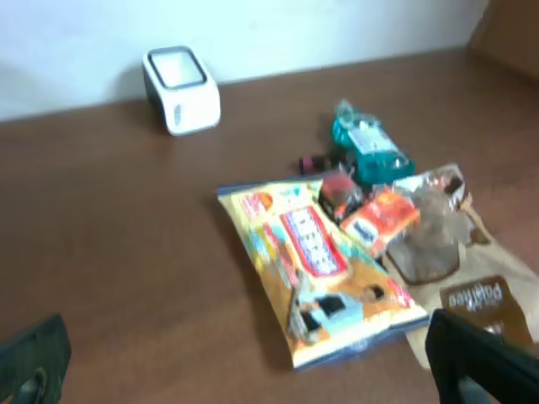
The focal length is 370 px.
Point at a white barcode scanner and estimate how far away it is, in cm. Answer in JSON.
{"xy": [180, 85], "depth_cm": 53.6}
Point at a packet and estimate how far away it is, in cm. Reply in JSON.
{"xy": [343, 308], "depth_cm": 33.1}
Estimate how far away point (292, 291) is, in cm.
33.9
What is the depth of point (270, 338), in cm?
33.9
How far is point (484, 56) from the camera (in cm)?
91.0
